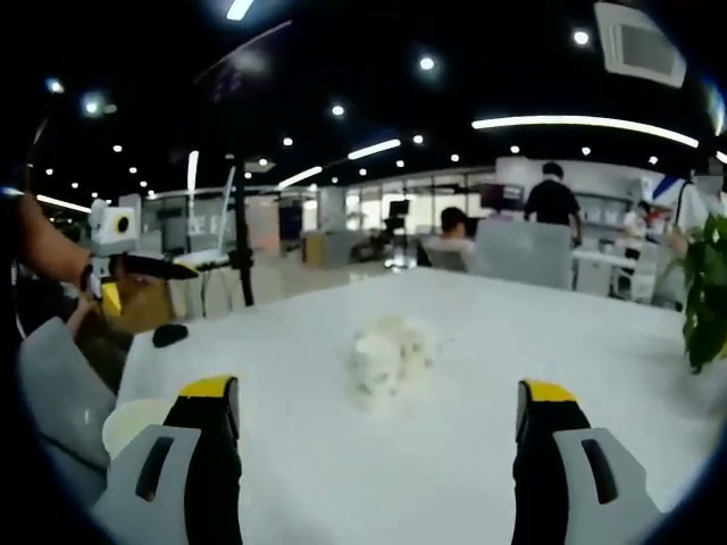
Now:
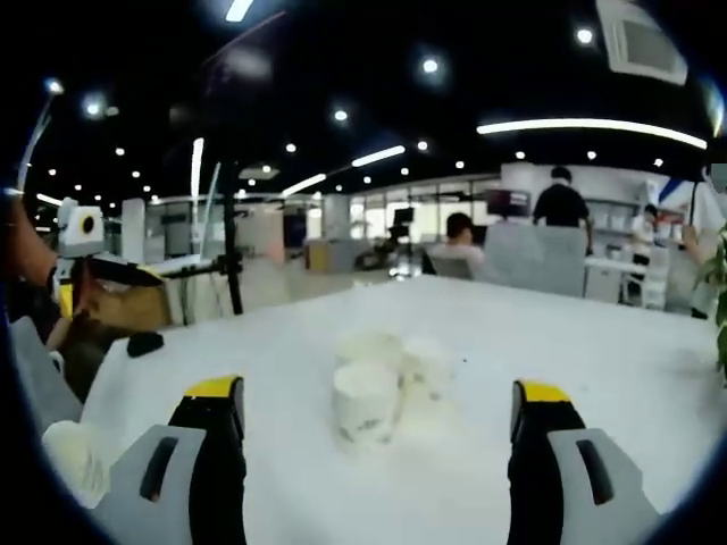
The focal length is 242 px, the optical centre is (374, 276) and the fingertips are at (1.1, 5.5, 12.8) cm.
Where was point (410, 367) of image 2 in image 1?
[410, 359]
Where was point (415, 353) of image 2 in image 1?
[414, 346]
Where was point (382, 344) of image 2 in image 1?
[383, 337]
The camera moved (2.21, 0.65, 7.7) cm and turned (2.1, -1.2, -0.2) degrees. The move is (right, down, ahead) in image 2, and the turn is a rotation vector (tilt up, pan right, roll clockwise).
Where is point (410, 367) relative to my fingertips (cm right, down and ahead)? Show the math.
Match in image 1: (410, 359)
Lens distortion: too large to triangulate
Depth by eye ≈ 21.5 cm
Right of the camera ≈ 3.4 cm
Down from the camera ≈ 8.6 cm
Offset = (right, down, depth) - fingertips = (3.4, 8.6, 21.5) - (1.1, 5.5, 12.8) = (2.3, 3.1, 8.7) cm
Is that point where the fingertips would close? no
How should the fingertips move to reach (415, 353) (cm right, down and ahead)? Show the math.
Match in image 1: (414, 346)
Lens distortion: too large to triangulate
Depth by eye ≈ 22.7 cm
Right of the camera ≈ 4.0 cm
Down from the camera ≈ 7.6 cm
Offset = (right, down, depth) - fingertips = (4.0, 7.6, 22.7) - (1.1, 5.5, 12.8) = (2.9, 2.1, 9.9) cm
Is that point where the fingertips would close? no
